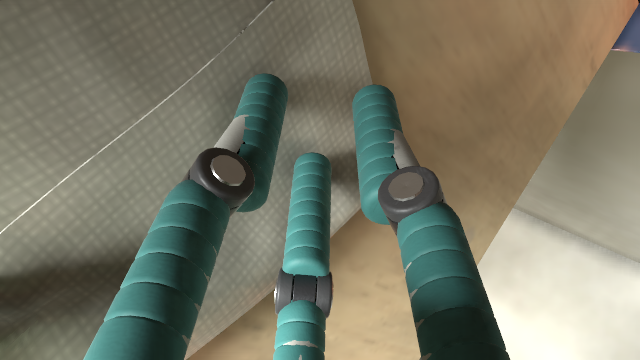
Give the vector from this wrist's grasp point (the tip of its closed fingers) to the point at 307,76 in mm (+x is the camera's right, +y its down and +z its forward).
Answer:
(-3, -24, 12)

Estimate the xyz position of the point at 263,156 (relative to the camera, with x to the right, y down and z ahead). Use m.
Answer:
(-0.014, -0.006, 0.099)

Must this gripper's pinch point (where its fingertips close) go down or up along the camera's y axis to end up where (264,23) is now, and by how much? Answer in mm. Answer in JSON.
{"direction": "up", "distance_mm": 37}

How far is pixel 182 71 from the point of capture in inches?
4.68

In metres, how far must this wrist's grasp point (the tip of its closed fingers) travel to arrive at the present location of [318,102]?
0.025

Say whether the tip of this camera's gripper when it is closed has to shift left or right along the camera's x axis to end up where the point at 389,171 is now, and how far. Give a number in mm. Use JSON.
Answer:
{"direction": "right", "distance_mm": 18}

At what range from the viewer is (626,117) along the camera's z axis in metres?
0.415

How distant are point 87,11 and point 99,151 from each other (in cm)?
3.6

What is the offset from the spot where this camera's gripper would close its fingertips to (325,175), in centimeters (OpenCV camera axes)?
(0.3, 1.0, 1.1)

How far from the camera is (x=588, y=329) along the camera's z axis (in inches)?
37.56

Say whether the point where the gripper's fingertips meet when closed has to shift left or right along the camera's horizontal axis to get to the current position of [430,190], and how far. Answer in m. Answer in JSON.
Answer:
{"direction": "right", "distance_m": 0.024}

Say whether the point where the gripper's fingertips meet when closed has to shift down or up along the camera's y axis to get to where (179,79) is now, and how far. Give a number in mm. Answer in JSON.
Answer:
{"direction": "up", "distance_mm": 18}

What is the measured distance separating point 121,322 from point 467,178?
0.201 m

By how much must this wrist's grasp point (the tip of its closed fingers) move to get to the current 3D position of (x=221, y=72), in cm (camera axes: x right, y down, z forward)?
(-2.9, -2.1, -0.6)

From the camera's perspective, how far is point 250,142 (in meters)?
0.100

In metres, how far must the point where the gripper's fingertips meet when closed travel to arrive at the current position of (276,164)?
0.024

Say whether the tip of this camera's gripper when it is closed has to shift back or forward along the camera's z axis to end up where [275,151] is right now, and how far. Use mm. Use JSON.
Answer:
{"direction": "back", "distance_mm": 23}

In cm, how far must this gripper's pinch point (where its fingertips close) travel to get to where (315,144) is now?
2.5

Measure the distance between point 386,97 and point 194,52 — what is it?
58 mm

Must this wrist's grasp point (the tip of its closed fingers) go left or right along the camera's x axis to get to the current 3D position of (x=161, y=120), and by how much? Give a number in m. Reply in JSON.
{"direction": "left", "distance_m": 0.045}
